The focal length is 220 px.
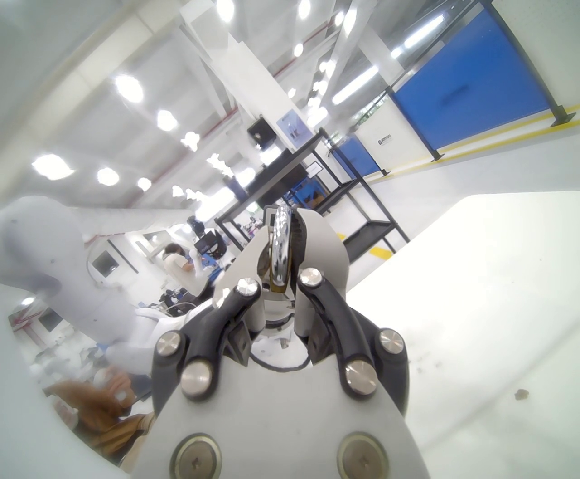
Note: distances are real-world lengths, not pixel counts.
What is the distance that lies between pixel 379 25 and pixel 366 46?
1.472 feet

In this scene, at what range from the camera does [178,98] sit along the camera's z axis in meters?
4.120

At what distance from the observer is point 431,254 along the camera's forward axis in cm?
49.9

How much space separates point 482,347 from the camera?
26.9 centimetres

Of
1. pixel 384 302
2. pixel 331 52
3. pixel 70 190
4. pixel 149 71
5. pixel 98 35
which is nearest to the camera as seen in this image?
pixel 384 302

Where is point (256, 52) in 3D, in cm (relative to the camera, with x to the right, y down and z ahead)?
(-58.3, -336.4, 400.4)

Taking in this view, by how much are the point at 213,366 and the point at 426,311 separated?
17.16 inches

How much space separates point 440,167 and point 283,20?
3788 mm

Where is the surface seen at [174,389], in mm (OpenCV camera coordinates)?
(-33, 46, 60)

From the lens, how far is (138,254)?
5.342 meters

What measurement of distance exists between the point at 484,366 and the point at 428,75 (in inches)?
114.22

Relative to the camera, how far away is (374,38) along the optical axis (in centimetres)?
390.5

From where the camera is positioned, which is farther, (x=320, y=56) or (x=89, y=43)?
(x=320, y=56)

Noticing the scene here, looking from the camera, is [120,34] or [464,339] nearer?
[464,339]

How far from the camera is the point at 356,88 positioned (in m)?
4.587

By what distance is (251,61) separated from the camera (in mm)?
3665

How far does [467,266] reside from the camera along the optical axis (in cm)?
39.6
